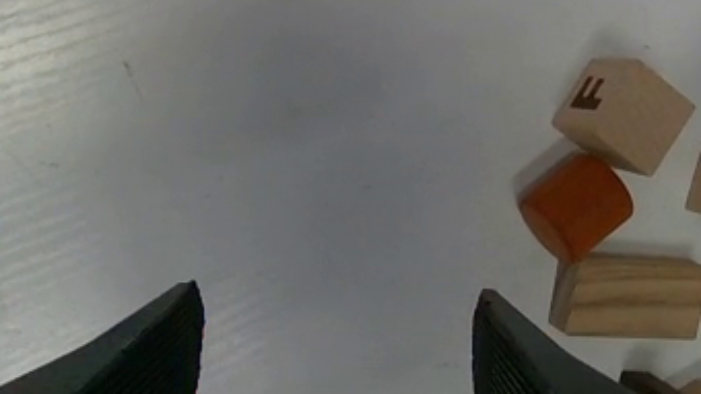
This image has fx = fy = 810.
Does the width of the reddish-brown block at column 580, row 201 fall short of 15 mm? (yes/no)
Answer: No.
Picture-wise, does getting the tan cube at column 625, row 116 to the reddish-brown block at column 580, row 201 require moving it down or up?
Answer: Down.
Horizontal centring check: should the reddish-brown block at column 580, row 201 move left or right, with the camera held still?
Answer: Left.
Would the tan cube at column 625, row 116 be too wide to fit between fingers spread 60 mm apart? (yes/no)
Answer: No.
